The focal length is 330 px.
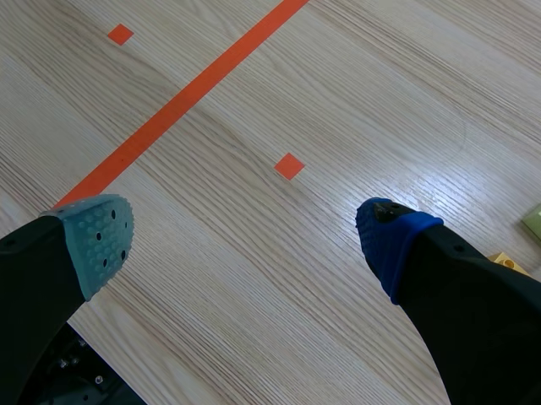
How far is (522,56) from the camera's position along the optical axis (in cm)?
34.7

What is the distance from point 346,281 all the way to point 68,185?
248 millimetres

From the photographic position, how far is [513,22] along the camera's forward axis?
361 millimetres

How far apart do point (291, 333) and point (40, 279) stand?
204mm

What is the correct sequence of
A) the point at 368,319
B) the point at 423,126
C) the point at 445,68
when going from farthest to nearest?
the point at 445,68, the point at 423,126, the point at 368,319

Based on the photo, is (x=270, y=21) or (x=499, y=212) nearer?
(x=499, y=212)

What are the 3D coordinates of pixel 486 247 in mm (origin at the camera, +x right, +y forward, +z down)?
(181, 281, 40)

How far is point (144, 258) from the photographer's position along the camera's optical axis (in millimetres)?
265

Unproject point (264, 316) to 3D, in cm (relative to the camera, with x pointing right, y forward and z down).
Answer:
(-0.9, 25.6, 9.0)

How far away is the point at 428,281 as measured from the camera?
0.087 metres

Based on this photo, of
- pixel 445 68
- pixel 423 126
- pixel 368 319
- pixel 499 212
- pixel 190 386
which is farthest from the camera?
pixel 445 68

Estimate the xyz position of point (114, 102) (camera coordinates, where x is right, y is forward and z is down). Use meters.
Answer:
(-0.152, 0.308, -0.093)

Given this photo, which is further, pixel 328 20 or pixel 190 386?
pixel 328 20

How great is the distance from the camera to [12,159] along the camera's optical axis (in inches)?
11.26

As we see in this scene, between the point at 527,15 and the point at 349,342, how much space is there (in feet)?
1.325

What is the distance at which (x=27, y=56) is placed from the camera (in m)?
0.319

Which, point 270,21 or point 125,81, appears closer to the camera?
point 125,81

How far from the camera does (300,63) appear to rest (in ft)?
1.088

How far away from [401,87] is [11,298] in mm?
343

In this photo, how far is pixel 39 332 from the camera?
8.0 centimetres

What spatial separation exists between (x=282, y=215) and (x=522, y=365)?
0.226 metres

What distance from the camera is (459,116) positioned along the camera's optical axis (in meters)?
0.321
